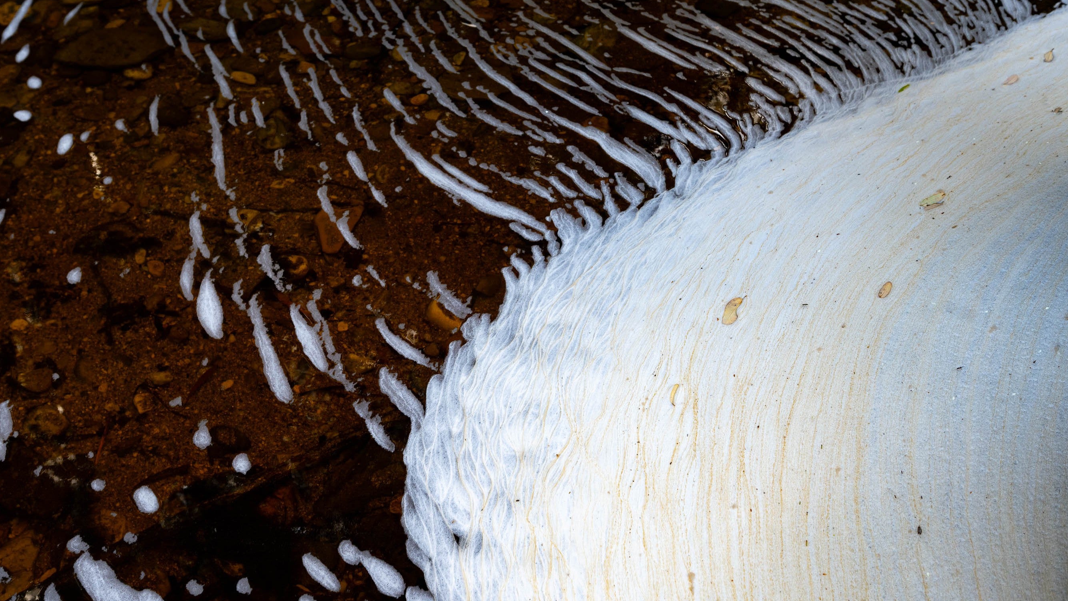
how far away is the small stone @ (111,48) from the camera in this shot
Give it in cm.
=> The camera is 99.0 cm from the small stone @ (111,48).
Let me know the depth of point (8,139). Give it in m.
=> 0.912 m.
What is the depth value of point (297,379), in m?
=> The camera is 0.752 m from point (297,379).
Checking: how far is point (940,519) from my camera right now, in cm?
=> 54.9 cm from the camera.
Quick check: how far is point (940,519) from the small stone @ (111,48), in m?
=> Around 0.882 m.
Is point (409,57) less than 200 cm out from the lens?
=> Yes
